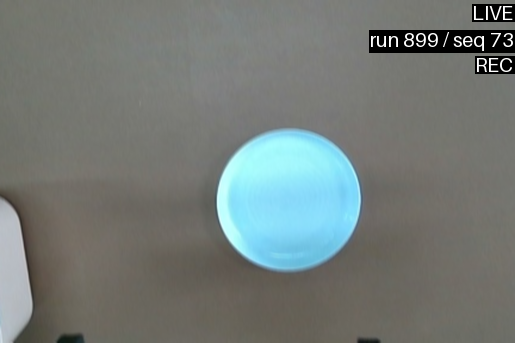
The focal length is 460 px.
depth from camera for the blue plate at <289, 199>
60.5cm
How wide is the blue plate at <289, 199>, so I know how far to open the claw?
18.4cm
